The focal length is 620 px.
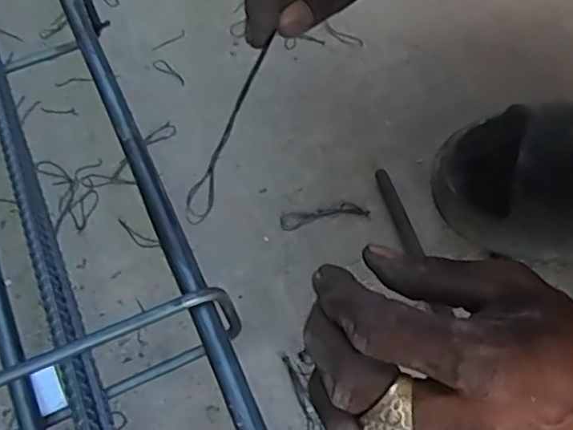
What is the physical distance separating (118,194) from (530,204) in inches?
10.94

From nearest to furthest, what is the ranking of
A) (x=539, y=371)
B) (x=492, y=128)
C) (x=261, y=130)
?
(x=539, y=371) → (x=492, y=128) → (x=261, y=130)

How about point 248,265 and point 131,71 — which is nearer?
point 248,265

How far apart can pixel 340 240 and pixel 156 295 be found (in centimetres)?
12.6

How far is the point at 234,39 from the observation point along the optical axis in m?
0.52

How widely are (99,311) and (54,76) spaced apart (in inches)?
8.07

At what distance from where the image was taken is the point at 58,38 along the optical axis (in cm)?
52.3

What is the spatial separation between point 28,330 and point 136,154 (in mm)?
177

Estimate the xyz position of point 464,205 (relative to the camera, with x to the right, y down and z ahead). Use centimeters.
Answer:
(11.5, -0.6, 39.8)

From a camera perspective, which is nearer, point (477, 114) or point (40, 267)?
point (40, 267)

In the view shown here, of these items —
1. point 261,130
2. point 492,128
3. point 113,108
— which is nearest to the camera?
point 113,108

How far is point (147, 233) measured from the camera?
0.43 meters

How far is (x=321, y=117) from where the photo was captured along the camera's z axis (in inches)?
18.77

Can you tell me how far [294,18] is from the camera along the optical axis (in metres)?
0.25

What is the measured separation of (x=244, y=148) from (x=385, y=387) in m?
0.29

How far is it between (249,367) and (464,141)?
0.667 ft

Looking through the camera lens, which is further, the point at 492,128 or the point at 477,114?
the point at 477,114

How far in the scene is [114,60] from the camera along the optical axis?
508 mm

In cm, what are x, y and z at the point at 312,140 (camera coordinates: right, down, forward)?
(1.9, -5.6, 46.8)

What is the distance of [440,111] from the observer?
1.566 ft

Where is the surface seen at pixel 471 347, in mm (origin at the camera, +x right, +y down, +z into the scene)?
(58, 42, 193)

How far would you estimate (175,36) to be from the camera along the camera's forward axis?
52.4cm

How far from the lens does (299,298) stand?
0.41 m
